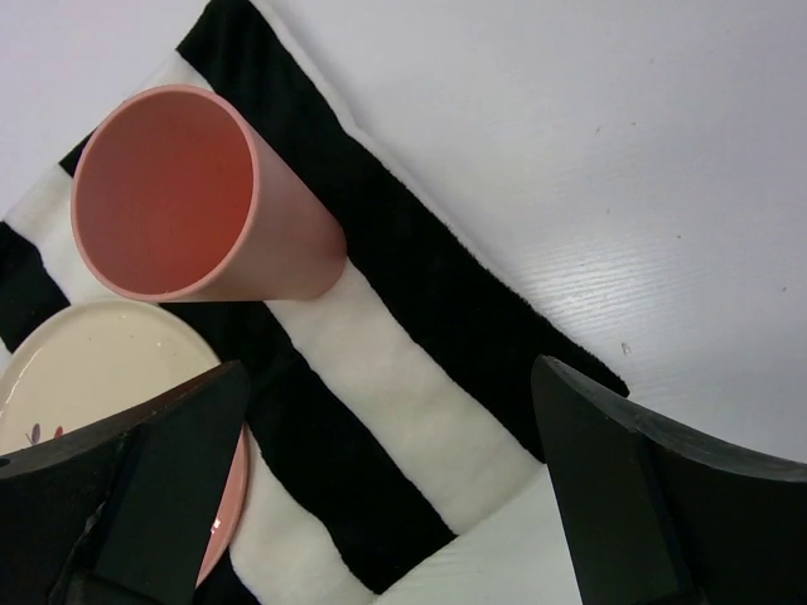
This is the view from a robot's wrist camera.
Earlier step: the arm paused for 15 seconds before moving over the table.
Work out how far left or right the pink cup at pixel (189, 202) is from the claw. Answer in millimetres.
left by 103 millimeters
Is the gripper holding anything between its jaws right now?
No, the jaws are open with nothing gripped between them.
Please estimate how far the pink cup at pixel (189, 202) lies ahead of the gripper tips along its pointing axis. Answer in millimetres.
about 119 millimeters
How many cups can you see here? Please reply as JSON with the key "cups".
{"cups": 1}
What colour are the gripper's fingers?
The gripper's fingers are black.
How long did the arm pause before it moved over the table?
The arm paused for 15 seconds.
